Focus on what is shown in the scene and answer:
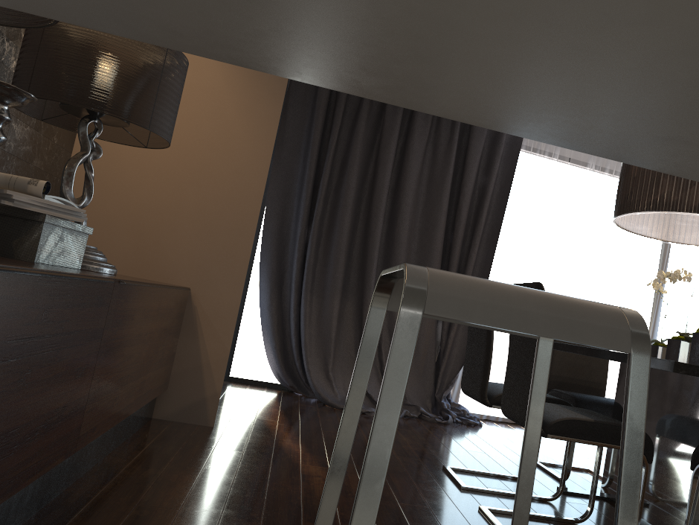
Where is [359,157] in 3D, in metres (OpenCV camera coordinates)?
(0.09, -0.84, 5.27)

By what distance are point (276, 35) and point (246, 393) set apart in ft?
14.6

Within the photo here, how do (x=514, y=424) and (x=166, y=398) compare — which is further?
(x=514, y=424)

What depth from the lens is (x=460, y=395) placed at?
5.60 meters

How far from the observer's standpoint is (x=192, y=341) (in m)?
3.54

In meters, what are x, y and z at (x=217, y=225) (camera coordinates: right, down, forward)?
(-0.69, -0.20, 3.58)

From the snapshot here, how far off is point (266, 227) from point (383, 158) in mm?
1072

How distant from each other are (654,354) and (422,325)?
2.43 meters

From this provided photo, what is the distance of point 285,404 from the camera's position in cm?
465

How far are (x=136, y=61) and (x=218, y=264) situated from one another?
1261 mm

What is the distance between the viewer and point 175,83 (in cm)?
275

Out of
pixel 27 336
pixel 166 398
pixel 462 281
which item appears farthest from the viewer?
pixel 166 398

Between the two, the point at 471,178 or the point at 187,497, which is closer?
the point at 187,497

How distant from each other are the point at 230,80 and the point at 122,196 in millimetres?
832

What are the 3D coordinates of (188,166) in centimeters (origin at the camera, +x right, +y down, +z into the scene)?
(-84, -51, 359)

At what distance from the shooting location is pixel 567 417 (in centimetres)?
238

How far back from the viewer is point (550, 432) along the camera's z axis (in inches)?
92.7

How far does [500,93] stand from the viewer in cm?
63

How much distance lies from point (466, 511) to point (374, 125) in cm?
348

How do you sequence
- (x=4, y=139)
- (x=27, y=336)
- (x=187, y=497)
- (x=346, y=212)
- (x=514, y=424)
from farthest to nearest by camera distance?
(x=514, y=424) > (x=346, y=212) > (x=187, y=497) > (x=4, y=139) > (x=27, y=336)

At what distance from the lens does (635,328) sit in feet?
2.77

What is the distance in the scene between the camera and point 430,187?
5453mm
